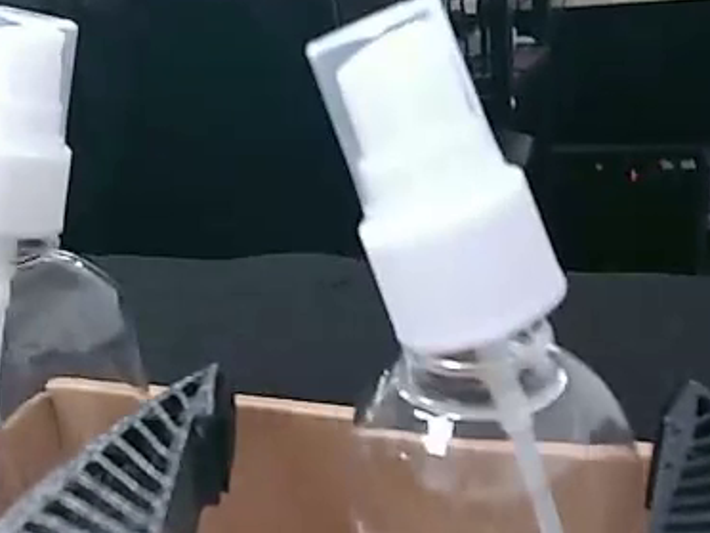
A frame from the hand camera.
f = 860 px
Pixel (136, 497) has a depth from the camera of 9.9 cm.
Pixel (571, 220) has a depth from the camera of 157.6 cm.
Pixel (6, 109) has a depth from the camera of 16.1 cm.
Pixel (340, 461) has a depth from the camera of 20.6 cm.
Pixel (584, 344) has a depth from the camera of 30.6 cm.
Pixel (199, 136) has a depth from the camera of 59.9 cm.
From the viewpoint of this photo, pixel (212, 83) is 57.8 cm away.
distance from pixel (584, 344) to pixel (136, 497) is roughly 23.2 cm
